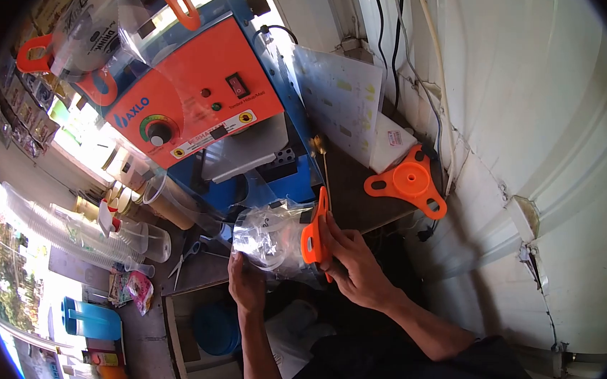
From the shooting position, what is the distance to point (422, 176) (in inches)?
14.63

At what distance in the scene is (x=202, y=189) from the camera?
1.102ft

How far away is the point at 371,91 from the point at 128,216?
2.237ft

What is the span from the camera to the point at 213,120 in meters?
0.23

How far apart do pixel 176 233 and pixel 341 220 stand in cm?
44.3

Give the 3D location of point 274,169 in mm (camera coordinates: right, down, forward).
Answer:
(-66, -45, 495)

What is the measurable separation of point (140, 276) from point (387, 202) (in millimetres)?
668

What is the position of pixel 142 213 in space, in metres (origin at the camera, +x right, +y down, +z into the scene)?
(-0.491, 0.067, 0.536)

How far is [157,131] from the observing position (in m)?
0.22

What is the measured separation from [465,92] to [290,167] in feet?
1.20

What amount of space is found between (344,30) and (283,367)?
0.88 meters

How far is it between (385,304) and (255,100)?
12.58 inches

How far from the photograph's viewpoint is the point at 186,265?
0.46 metres

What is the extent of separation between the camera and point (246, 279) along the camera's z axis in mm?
328

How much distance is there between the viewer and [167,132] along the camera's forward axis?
0.22 meters

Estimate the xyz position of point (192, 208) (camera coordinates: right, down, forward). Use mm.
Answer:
(-274, 44, 495)

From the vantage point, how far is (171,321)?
0.43 metres

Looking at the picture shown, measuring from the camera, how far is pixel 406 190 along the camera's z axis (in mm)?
373
